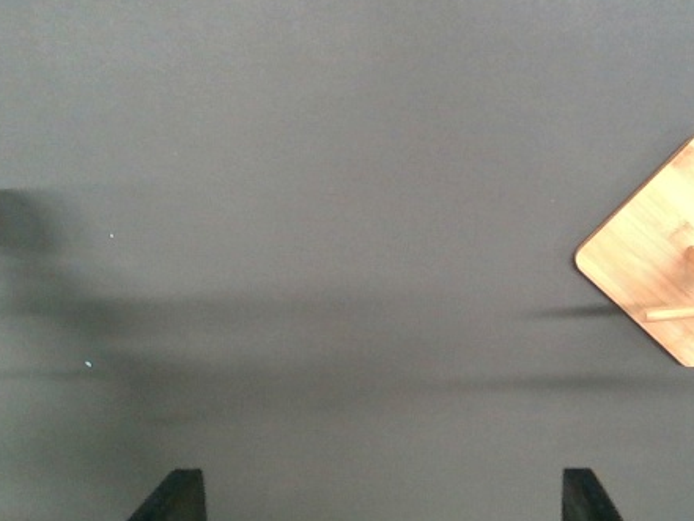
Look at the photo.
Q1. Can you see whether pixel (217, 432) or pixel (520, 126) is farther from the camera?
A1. Pixel (217, 432).

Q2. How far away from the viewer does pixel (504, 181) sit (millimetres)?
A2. About 539 millimeters.

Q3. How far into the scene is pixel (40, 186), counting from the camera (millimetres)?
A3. About 639 millimeters.

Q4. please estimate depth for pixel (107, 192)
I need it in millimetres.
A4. About 625 millimeters.

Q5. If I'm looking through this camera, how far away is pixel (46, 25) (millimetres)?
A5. About 594 millimeters.

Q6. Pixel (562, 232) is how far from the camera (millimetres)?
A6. About 539 millimeters.

